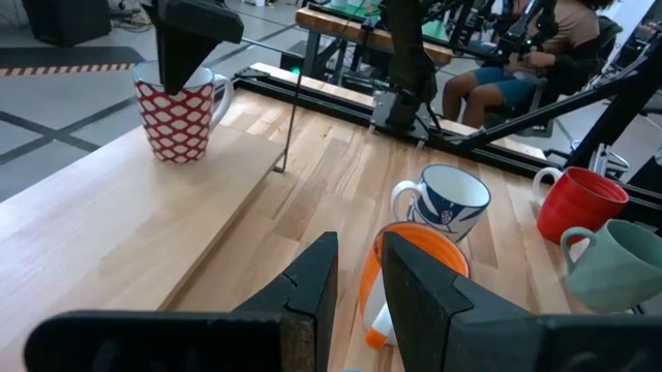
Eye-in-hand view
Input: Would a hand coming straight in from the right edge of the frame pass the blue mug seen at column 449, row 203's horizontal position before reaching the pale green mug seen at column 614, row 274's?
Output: no
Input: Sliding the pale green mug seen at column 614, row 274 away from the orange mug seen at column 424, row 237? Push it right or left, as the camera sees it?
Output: right
